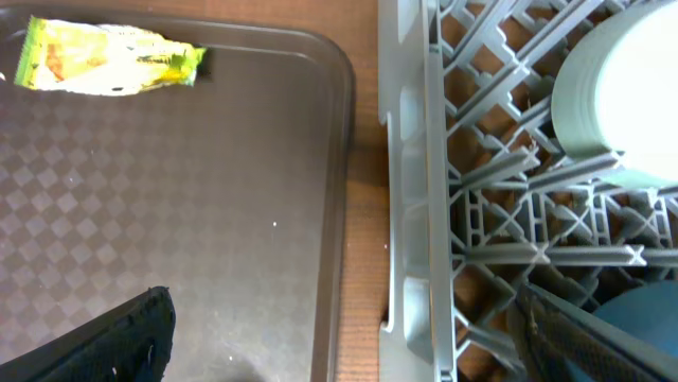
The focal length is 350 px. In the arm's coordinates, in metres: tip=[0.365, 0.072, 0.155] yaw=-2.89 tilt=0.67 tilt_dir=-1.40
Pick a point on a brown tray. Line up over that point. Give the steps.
Brown tray: pixel (173, 186)
Going straight down, the gripper lands at: (322, 290)
Gap right in the image ≈ -0.114 m
Gap up in the image ≈ 0.075 m
Image right, in the arm's axes = (cos(yaw), sin(yaw)) = (cos(-2.89), sin(-2.89)) = (-0.969, -0.249)
Image up, in the arm's axes = (-sin(yaw), cos(yaw)) = (0.249, -0.969)
Move = gap right × image right + gap up × image up = -0.114 × (-0.969, -0.249) + 0.075 × (0.249, -0.969) = (0.129, -0.044) m
Target = tip + move = (0.365, 0.072) + (0.129, -0.044) = (0.494, 0.028) m
Distance to move = √(0.129² + (-0.044)²) = 0.136 m
Lined up before the move (within 0.02 m)? 0.136 ≥ 0.02, so no
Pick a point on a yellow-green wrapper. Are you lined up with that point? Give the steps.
Yellow-green wrapper: pixel (100, 59)
Going straight down, the gripper lands at: (322, 290)
Gap right in the image ≈ -0.172 m
Gap up in the image ≈ 0.167 m
Image right, in the arm's axes = (cos(yaw), sin(yaw)) = (cos(-2.89), sin(-2.89)) = (-0.969, -0.249)
Image up, in the arm's axes = (-sin(yaw), cos(yaw)) = (0.249, -0.969)
Move = gap right × image right + gap up × image up = -0.172 × (-0.969, -0.249) + 0.167 × (0.249, -0.969) = (0.208, -0.119) m
Target = tip + move = (0.365, 0.072) + (0.208, -0.119) = (0.573, -0.047) m
Distance to move = √(0.208² + (-0.119)²) = 0.240 m
Lined up (within 0.02 m)? 0.240 ≥ 0.02, so no
